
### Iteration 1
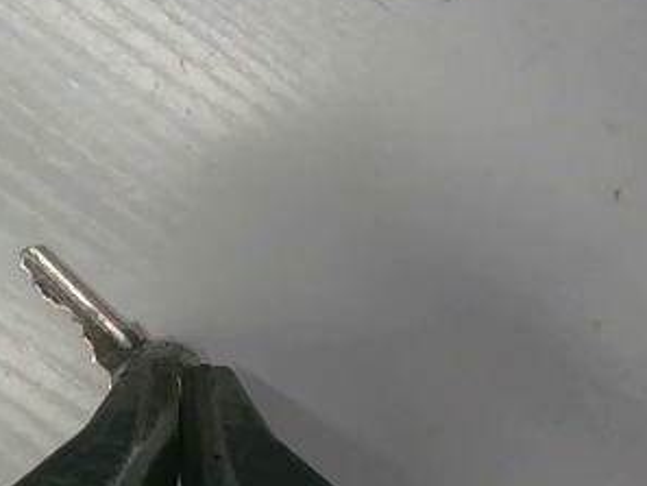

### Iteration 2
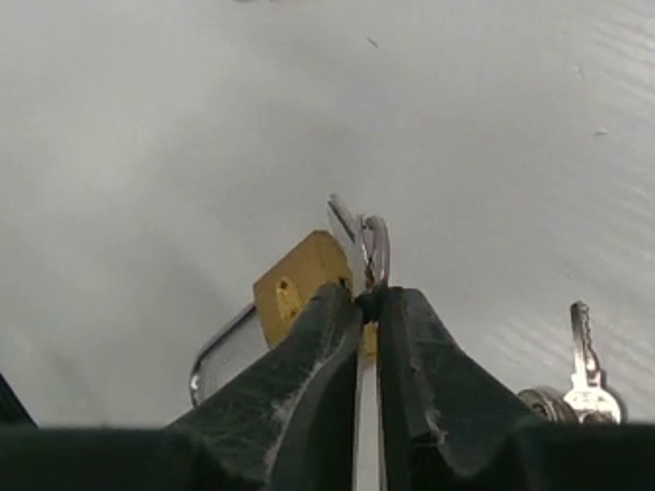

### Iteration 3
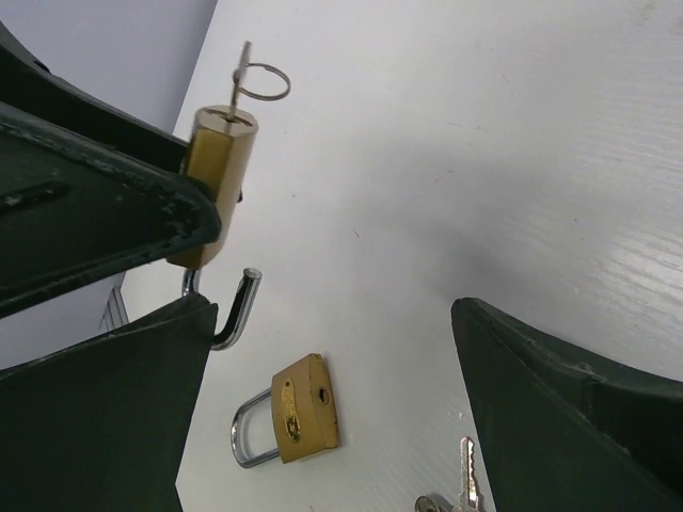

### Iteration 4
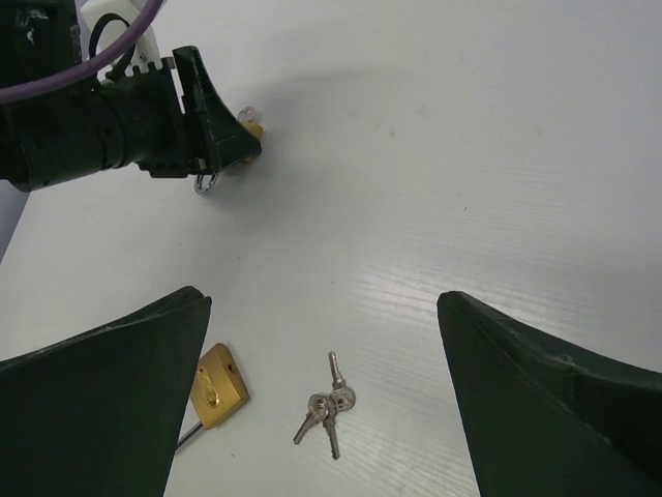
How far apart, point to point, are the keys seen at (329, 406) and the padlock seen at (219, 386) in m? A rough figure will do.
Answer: about 0.10 metres
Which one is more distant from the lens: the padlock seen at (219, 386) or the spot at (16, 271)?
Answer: the spot at (16, 271)
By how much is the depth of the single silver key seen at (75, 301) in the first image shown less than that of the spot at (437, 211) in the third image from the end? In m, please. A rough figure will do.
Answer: 0.13 metres
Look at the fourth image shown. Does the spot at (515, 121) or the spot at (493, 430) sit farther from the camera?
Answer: the spot at (515, 121)
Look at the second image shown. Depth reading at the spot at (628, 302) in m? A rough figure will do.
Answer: about 0.23 metres
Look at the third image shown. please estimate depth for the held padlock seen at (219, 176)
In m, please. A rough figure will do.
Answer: about 0.11 metres
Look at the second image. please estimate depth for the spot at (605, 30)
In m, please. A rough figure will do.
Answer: about 0.24 metres
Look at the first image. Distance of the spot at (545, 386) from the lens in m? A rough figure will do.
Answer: about 0.16 metres
